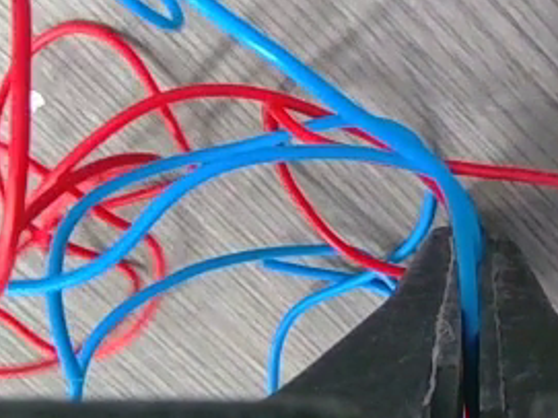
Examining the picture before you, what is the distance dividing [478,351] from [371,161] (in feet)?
0.171

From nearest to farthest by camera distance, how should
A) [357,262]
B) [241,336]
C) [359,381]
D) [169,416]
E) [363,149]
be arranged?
[169,416]
[359,381]
[363,149]
[357,262]
[241,336]

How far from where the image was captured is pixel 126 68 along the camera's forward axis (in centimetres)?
16.2

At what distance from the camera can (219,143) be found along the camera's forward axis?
16.2cm

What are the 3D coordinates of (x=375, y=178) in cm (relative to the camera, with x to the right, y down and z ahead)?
(1.6, -0.5, 14.9)

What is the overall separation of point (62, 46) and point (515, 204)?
8.4 centimetres

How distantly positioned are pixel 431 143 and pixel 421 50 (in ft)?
0.053

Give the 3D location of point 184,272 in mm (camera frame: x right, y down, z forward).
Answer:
(-17, 12, 181)

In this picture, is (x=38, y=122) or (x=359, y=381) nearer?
(x=359, y=381)

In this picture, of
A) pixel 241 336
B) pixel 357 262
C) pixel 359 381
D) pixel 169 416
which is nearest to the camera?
pixel 169 416

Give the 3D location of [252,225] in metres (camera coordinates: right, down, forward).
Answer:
(-0.004, 0.003, 0.169)

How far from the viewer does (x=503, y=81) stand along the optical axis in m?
0.129

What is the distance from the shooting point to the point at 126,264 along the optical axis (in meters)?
0.189

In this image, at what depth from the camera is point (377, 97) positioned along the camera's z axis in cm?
14.1

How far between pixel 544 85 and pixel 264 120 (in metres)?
0.049

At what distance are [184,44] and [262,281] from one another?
4.9 cm

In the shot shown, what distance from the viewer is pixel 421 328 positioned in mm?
99

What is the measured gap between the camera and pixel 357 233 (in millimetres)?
159

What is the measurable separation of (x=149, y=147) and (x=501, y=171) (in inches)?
2.59

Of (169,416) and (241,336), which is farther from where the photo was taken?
(241,336)

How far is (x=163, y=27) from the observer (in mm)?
152

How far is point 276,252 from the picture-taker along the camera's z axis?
0.169 m
